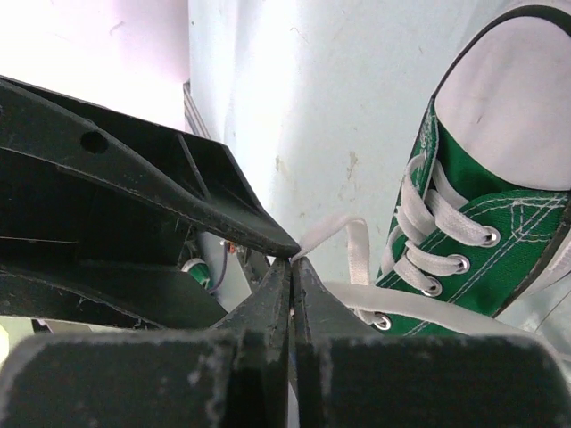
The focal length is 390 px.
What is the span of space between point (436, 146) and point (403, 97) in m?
0.08

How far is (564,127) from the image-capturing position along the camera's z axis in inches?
4.59

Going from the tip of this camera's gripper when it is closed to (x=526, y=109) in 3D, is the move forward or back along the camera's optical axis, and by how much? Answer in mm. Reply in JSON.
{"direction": "back", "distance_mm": 25}

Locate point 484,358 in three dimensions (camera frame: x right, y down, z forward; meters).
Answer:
(0.017, 0.012, 0.032)

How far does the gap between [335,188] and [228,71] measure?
28.2 cm

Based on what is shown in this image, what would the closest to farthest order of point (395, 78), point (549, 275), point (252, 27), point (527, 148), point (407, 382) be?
point (407, 382) < point (527, 148) < point (549, 275) < point (395, 78) < point (252, 27)

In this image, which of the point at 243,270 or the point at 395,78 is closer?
the point at 395,78

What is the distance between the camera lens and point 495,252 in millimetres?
145

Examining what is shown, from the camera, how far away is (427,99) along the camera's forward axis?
215 mm

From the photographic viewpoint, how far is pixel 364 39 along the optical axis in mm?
253

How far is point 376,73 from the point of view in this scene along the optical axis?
0.818ft

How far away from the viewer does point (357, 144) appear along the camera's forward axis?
288mm

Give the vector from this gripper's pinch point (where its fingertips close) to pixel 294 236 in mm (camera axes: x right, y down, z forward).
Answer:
(8, 8, 290)

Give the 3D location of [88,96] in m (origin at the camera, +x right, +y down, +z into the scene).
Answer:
(-0.380, -0.227, 0.745)

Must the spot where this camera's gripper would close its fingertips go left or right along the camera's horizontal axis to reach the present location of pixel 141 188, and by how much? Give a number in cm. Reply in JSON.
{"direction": "left", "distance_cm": 5.3}

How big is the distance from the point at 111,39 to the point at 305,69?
51.1cm

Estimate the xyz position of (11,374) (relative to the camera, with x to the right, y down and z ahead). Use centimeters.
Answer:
(-2.4, 1.4, 3.3)

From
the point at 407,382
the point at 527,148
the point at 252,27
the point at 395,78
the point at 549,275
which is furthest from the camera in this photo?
the point at 252,27

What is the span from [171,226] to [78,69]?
2.143 ft

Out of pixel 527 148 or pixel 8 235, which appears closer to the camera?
pixel 527 148

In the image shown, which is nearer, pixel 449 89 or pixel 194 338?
pixel 194 338

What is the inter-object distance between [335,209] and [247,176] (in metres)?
0.23

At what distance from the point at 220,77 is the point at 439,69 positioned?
1.371ft

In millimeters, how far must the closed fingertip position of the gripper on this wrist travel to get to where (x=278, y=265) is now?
21

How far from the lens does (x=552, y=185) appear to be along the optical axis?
124mm

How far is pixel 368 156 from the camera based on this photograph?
0.28m

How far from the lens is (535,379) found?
3.1 centimetres
